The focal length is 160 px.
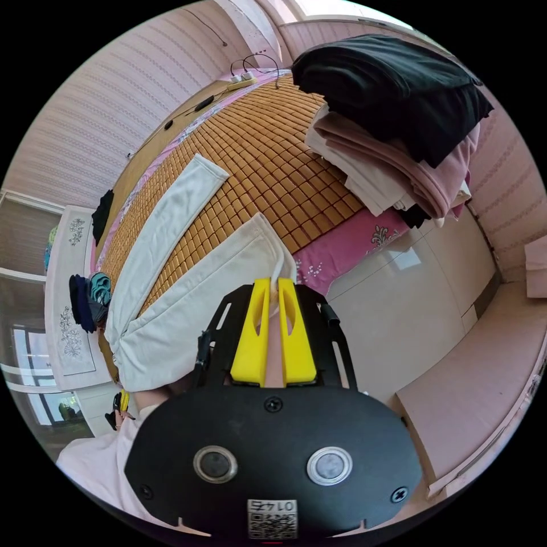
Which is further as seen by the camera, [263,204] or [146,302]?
[146,302]

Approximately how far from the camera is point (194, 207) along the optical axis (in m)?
0.426

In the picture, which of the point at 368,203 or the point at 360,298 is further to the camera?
the point at 360,298

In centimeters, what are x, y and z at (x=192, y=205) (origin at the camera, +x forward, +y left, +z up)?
(43.0, 25.5, 22.5)

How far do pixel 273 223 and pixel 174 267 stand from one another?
13.00 inches

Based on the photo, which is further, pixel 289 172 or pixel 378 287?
pixel 378 287

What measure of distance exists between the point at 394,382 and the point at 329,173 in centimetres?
102.1

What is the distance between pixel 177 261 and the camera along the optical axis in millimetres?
434

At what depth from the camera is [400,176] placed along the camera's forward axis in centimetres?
17.8

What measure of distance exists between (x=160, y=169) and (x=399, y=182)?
39.73 inches

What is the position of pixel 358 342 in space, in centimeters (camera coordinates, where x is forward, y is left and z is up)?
(73.3, -43.4, -32.7)

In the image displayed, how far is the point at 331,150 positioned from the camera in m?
0.235

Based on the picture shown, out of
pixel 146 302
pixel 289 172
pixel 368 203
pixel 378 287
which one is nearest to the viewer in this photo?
pixel 368 203

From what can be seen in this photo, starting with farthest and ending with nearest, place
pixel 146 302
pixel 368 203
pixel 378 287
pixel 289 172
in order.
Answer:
pixel 378 287
pixel 146 302
pixel 289 172
pixel 368 203

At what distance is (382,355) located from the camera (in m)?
0.678

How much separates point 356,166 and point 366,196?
0.055 meters

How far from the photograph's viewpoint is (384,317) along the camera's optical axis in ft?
2.285

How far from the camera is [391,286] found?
2.289ft

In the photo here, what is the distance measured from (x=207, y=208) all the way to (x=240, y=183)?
0.394ft

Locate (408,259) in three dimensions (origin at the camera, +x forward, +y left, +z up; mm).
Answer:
(670, -709, 103)

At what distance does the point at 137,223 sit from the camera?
1.982 feet

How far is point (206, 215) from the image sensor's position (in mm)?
411

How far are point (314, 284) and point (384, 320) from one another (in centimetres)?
63.5
